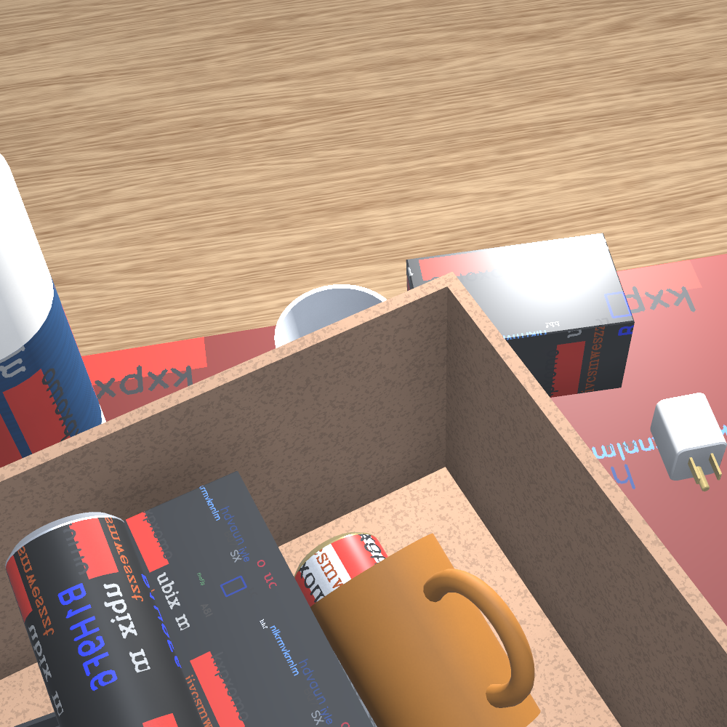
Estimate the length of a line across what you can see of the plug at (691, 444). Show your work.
Physical span ≈ 5.6 cm
Endpoints: (672, 398), (709, 488)
Span in the image = sqrt((709 - 672)^2 + (488 - 398)^2) = 97 px
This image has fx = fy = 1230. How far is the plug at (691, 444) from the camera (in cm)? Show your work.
Distance = focal length * physical span / span in the image = 1230 * 5.6 / 97 = 71.0 cm
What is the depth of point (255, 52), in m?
2.077
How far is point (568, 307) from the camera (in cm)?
72.8
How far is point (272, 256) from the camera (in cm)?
179.4
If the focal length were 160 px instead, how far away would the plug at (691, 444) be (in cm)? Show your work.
Distance = focal length * physical span / span in the image = 160 * 5.6 / 97 = 9.2 cm
